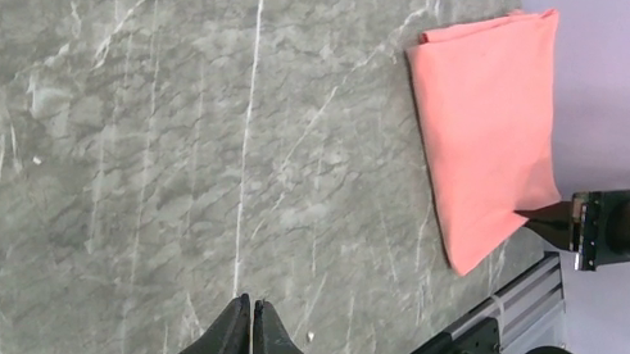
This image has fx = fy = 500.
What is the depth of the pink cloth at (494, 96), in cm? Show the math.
True span ≈ 23.1 cm
Edge pixels: (480, 22), (519, 228)
Apparent span = √((519 - 480)² + (228 - 22)²) = 210 px
Distance = focal length × true span / apparent span = 500 × 23.1 / 210 = 55.0 cm
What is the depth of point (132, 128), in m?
0.312
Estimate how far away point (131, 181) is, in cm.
31.3
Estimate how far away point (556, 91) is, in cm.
62.5
